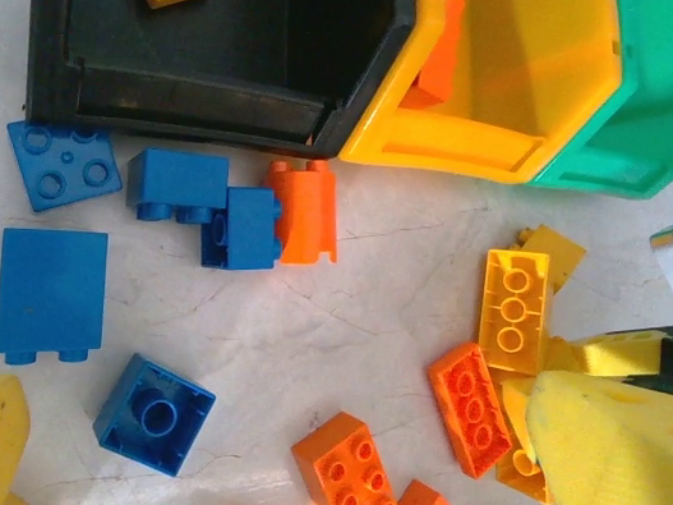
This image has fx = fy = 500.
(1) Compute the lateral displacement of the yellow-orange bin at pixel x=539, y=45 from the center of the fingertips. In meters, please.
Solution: Right: 0.14 m
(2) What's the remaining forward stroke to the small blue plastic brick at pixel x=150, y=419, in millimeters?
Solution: 62 mm
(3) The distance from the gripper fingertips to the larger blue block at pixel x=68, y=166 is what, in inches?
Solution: 5 in
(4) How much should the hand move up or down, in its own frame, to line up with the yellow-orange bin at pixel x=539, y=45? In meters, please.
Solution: Up: 0.04 m
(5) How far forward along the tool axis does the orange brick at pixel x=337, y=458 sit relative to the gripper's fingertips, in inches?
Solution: 3 in
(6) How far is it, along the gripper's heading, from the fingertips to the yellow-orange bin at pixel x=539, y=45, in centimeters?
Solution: 20 cm
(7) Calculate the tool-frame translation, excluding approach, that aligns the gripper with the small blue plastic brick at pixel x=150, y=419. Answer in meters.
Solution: Left: 0.05 m, then down: 0.08 m
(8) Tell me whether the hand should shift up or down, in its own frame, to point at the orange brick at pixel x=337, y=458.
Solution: Down
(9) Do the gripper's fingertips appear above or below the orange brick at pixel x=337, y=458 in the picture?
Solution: Above
